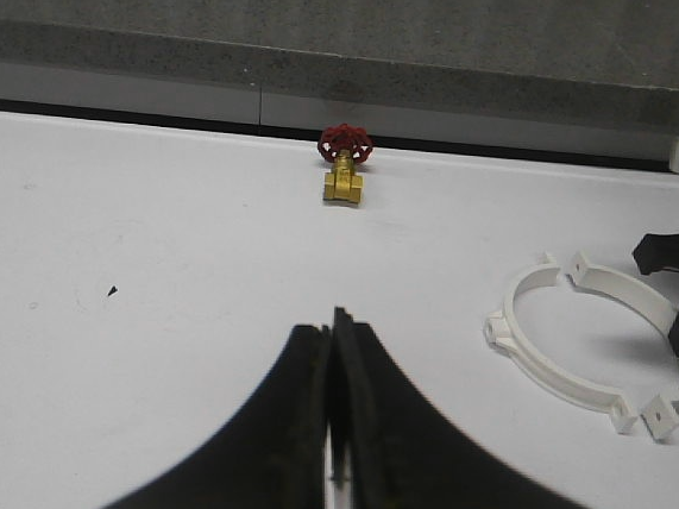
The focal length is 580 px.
- What is the distance between the camera and pixel 662,291?
- Its depth is about 483 millimeters.
- Which is the more faraway one, pixel 152,140 or pixel 61,421?
- Pixel 152,140 is farther.
- Give an estimate of the distance between pixel 662,291 and pixel 152,140.
- It comes to 475 millimeters.
- What's the distance to pixel 70,14 from the camera position?
- The camera is 528 millimeters from pixel 70,14.
- Would you say pixel 673,253 lies more than 200 millimeters from where the camera is?
- Yes.
